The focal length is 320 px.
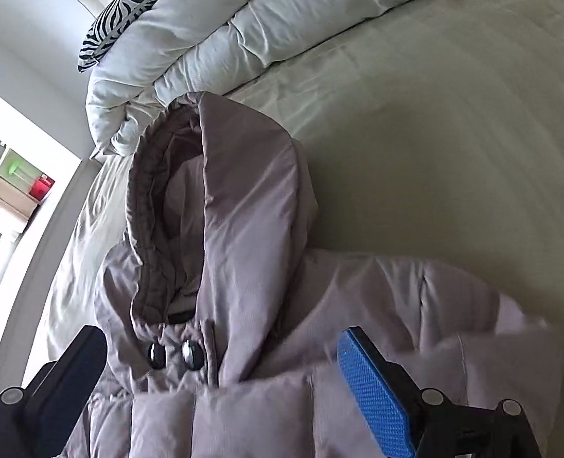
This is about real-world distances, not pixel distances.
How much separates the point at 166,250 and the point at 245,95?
0.34 m

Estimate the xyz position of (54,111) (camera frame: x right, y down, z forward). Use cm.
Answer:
(-129.2, -72.1, 142.0)

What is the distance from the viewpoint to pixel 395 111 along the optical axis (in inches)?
11.97

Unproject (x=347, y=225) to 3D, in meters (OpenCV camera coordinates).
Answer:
(0.055, -0.003, 0.262)

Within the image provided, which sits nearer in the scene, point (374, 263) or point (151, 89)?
point (374, 263)

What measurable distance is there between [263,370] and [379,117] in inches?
10.54

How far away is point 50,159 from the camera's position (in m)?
1.49

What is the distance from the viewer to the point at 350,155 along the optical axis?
0.31m

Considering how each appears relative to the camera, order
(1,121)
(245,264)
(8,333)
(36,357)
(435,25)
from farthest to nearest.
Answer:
(1,121), (8,333), (36,357), (435,25), (245,264)

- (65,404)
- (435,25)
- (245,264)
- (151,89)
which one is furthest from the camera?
(151,89)

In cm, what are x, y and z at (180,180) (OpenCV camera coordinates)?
(-11.0, -5.4, 33.4)

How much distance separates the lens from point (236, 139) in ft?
0.94

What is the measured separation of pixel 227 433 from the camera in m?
0.16

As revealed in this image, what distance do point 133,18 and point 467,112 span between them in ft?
2.09

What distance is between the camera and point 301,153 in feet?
0.91

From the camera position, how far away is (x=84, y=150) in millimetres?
1558

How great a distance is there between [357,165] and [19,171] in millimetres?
2290

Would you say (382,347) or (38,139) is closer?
(382,347)

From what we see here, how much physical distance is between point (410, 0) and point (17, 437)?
2.134 feet

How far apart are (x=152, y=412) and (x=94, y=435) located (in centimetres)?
8.9

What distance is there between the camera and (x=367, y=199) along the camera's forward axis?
265mm

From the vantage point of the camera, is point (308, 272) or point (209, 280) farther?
point (209, 280)

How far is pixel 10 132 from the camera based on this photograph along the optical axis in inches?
50.62
